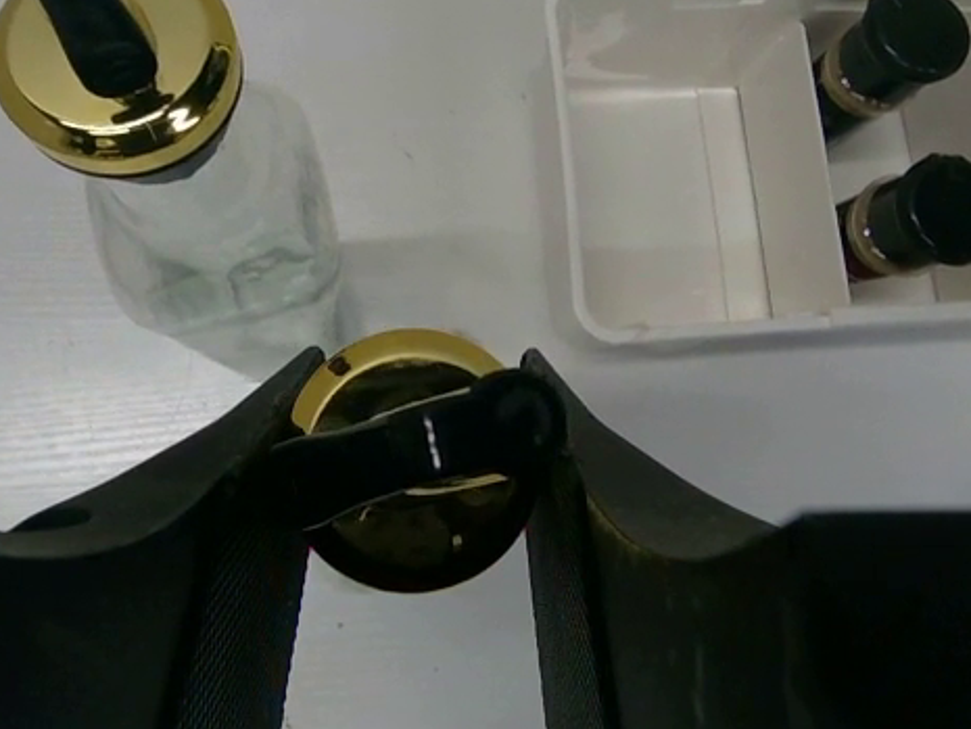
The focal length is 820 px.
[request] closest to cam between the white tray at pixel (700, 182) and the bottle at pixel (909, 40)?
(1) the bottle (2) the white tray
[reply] 1
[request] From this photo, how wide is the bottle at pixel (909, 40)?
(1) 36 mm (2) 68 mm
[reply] 1
